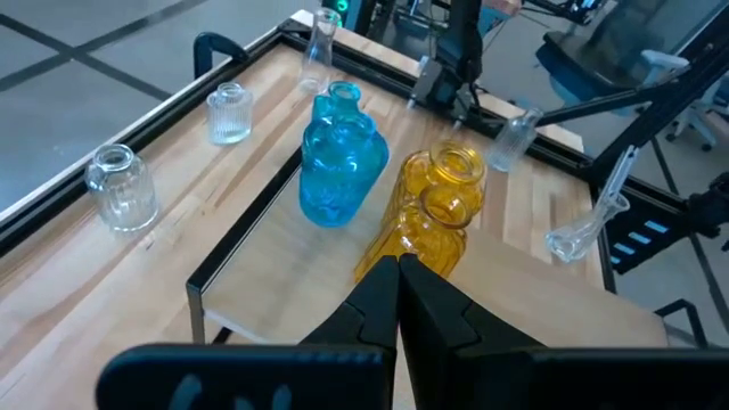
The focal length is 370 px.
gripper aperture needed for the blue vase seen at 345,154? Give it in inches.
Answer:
About 2.5 in
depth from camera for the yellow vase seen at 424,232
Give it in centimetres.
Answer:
About 23.3 cm
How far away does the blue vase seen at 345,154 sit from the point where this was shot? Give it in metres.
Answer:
About 0.278 m
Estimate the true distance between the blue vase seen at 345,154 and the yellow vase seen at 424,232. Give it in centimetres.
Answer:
About 8.9 cm
